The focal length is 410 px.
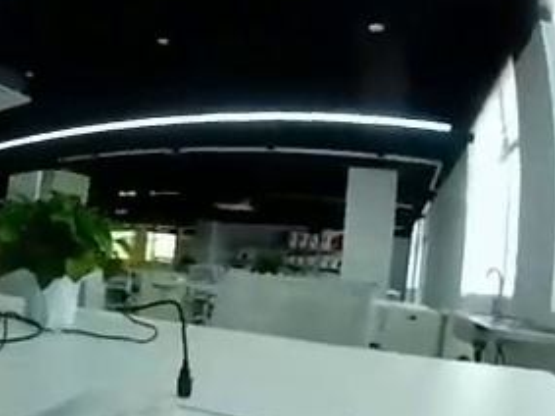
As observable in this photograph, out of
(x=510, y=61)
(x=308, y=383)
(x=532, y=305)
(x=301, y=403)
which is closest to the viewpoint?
(x=301, y=403)

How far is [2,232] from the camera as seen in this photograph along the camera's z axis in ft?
2.48

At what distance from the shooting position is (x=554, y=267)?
5.712 feet

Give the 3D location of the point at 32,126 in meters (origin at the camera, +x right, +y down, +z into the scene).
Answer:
(-3.001, -1.192, 4.521)

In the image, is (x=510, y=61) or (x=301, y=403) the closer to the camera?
(x=301, y=403)

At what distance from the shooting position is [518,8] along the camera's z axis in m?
2.30

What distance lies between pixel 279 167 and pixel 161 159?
1575 millimetres

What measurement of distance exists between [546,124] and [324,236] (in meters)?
3.40

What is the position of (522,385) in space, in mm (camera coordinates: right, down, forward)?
(496, 324, 670)

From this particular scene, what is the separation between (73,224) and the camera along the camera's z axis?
2.681 feet

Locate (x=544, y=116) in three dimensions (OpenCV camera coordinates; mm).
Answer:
(1516, -625, 2034)

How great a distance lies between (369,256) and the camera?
498.0 cm

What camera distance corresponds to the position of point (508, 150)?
2824mm

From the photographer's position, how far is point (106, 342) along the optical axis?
29.11 inches

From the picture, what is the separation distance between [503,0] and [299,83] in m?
2.01

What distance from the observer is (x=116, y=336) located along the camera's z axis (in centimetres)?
80.4

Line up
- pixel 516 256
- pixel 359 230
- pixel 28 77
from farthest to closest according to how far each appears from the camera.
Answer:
pixel 359 230
pixel 28 77
pixel 516 256

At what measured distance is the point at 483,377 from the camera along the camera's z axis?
2.376ft

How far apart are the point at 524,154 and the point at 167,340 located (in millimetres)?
2436

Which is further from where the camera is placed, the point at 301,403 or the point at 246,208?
the point at 246,208

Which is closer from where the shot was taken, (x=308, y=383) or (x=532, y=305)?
(x=308, y=383)

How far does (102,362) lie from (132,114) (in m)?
4.32

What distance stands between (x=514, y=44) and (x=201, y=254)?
420.0 centimetres
